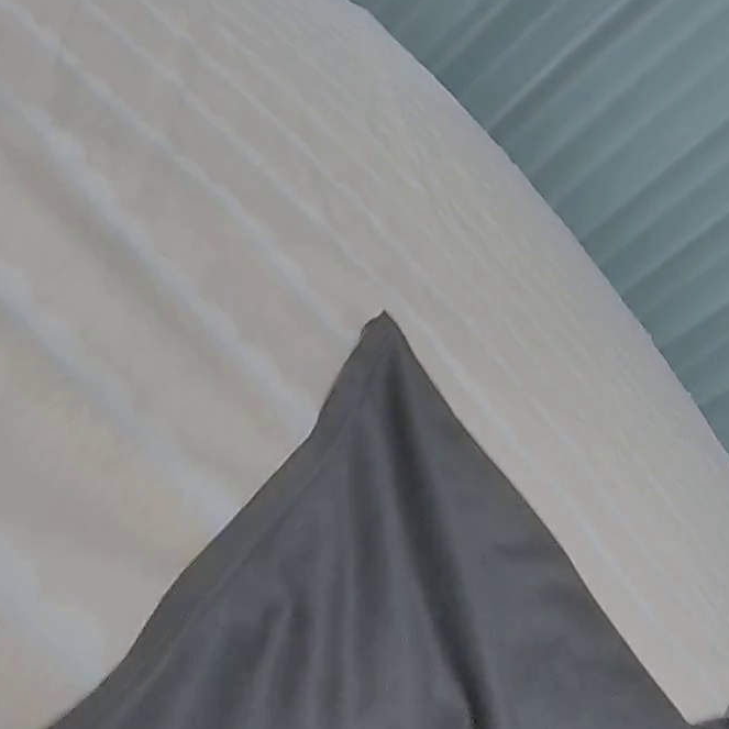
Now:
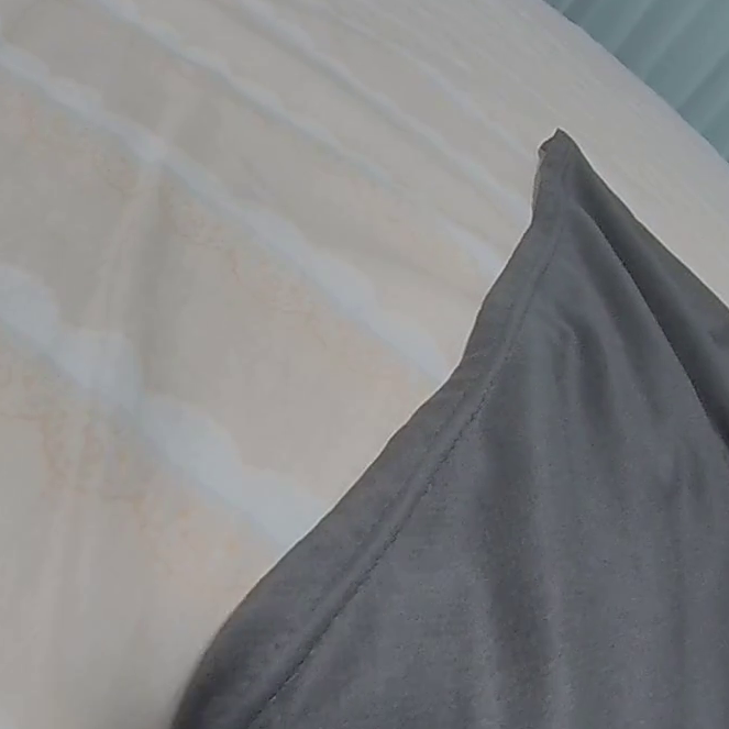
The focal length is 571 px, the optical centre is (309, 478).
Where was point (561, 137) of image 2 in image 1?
[384, 321]
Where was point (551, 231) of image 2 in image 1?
[323, 453]
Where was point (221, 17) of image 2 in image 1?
[14, 163]
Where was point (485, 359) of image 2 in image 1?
[154, 652]
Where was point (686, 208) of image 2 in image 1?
[540, 374]
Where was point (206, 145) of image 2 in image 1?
out of view
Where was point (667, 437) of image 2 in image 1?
[377, 720]
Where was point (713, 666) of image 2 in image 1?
out of view
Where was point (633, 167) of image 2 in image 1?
[488, 331]
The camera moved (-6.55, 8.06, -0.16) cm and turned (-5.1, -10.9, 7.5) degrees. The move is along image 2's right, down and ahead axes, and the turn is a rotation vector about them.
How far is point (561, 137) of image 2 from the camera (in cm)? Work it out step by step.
In image 1: (384, 321)
Lens distortion: too large to triangulate
Depth by eye ≈ 31.5 cm
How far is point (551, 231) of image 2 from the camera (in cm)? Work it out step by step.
In image 1: (323, 453)
Lens distortion: too large to triangulate
Depth by eye ≈ 24.3 cm
